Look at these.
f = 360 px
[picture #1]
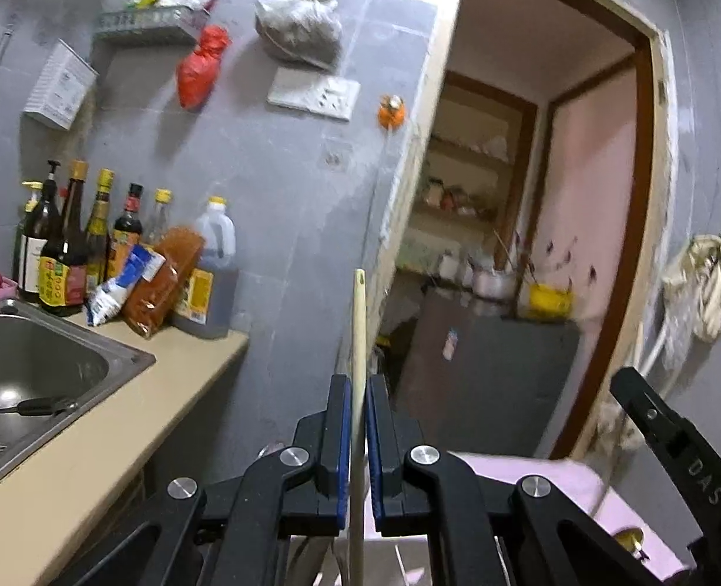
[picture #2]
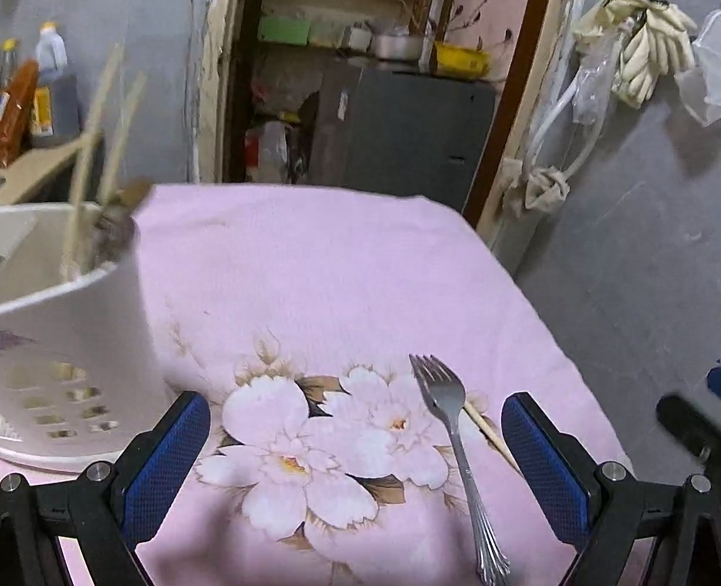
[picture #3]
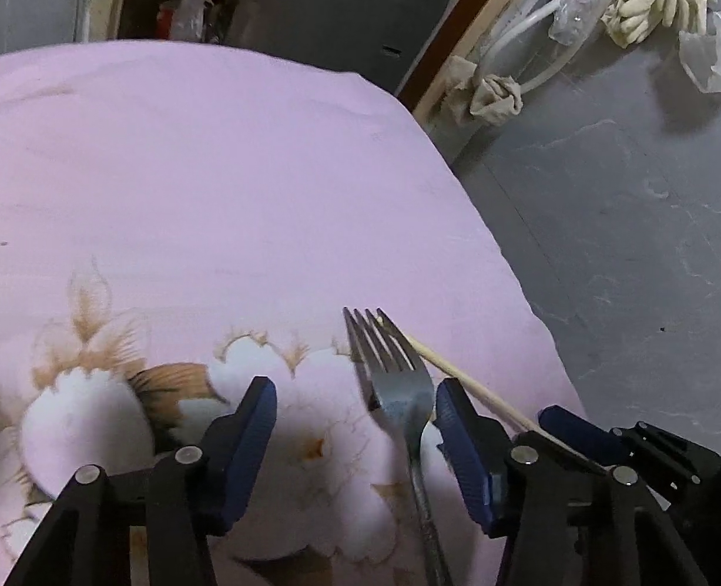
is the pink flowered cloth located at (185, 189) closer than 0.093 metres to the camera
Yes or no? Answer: No
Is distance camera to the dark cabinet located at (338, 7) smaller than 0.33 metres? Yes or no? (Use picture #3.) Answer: No
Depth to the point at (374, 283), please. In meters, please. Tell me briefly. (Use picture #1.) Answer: 0.72 metres or so.
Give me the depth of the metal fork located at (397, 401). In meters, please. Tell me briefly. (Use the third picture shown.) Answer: Approximately 0.13 metres.
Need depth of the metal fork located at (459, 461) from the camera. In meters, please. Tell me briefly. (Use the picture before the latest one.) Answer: Approximately 0.20 metres.
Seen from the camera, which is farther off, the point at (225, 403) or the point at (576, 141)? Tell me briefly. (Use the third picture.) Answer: The more distant is the point at (576, 141).
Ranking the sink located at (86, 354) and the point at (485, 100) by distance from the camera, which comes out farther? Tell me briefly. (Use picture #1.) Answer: The point at (485, 100) is the farther one.
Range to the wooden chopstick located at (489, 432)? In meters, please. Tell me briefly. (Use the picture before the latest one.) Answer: I'd estimate 0.22 metres.
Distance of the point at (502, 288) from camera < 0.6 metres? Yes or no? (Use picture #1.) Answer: No
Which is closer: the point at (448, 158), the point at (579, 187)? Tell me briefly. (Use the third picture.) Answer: The point at (579, 187) sits closer.
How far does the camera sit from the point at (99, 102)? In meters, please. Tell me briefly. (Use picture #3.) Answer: Close to 0.15 metres.
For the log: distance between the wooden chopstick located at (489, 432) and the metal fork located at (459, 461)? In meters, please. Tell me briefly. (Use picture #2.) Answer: Just about 0.04 metres.
